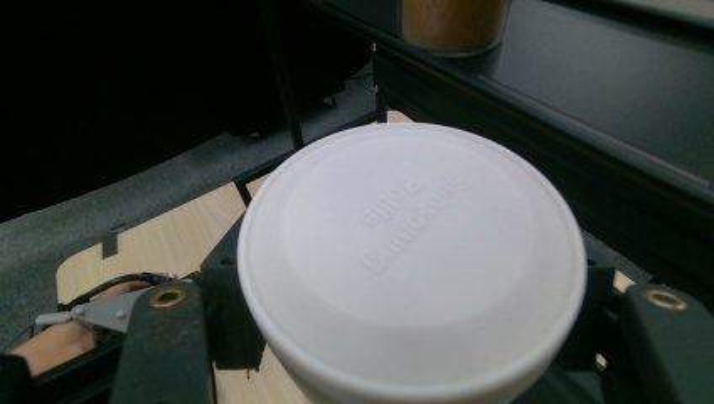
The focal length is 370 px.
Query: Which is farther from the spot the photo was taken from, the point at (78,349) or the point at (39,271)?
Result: The point at (39,271).
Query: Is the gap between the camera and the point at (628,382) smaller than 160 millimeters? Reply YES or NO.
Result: YES.
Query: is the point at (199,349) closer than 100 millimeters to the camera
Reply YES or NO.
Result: YES.
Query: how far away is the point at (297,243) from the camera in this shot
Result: 73 millimeters.
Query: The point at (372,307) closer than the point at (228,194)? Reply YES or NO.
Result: YES.
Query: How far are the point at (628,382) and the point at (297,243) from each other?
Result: 67 millimeters.
